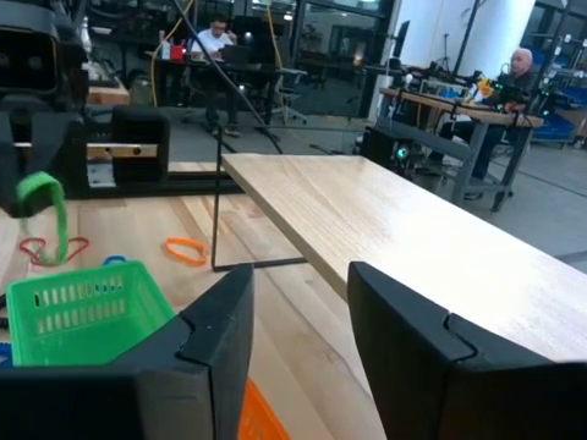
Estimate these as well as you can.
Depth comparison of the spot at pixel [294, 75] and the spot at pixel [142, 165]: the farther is the spot at pixel [294, 75].
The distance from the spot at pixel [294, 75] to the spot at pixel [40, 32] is 4179 mm.
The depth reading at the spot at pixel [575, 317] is 248 mm.
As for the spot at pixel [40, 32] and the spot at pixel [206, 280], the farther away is the spot at pixel [206, 280].
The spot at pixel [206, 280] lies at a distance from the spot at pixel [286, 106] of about 4147 mm.
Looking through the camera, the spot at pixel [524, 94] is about 2875 mm away.
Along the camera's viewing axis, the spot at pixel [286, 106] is 4401 mm out.
